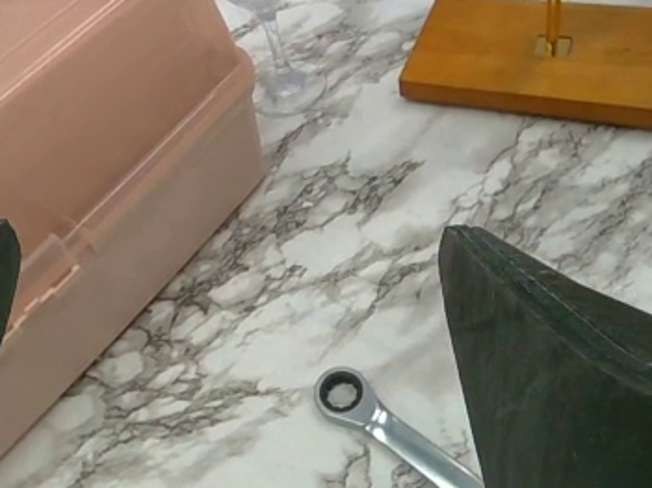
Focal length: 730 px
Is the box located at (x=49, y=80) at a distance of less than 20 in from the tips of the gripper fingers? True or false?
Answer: True.
